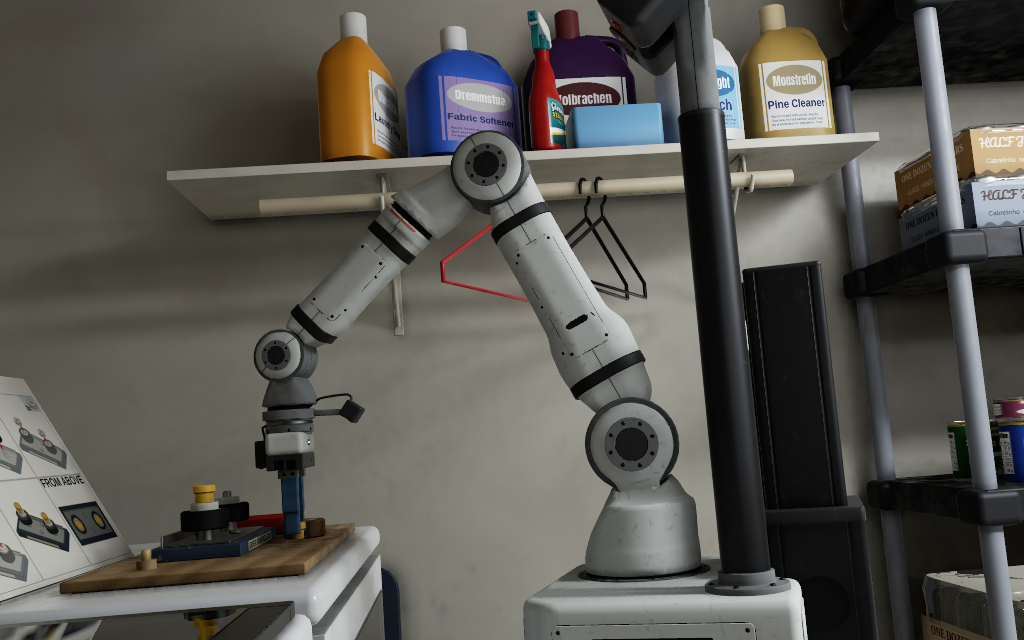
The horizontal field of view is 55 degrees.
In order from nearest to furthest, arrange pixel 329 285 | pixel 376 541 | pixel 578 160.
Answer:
pixel 329 285, pixel 376 541, pixel 578 160

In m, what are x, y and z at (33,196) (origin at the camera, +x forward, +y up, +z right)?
(2.057, 0.258, -1.001)

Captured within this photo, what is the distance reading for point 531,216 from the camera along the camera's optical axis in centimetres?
126.6

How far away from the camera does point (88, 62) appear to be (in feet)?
6.884

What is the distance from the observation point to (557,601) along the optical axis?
106.2cm

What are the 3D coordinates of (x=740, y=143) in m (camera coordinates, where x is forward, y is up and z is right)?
(1.821, 0.327, 0.423)

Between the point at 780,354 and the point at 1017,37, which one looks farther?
the point at 1017,37

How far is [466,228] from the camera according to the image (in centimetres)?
209.9

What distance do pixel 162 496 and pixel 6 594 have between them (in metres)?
1.001

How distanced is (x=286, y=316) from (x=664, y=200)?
0.844 meters

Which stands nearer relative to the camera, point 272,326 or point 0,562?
point 0,562

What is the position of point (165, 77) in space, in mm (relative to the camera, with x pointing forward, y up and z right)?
(2103, 519, -741)

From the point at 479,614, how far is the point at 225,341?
2.520 feet

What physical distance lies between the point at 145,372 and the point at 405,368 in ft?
1.750

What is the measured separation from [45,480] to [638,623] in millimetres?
782

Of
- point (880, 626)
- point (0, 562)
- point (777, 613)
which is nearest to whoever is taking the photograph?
point (777, 613)

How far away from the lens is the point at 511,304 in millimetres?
2085

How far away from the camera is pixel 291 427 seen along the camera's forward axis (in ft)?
4.230

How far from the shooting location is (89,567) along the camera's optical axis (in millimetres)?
1229

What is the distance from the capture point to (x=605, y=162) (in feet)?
6.059

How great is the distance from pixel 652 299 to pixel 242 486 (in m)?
0.939

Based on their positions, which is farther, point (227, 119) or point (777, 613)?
point (227, 119)

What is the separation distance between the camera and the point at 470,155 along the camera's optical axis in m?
1.273
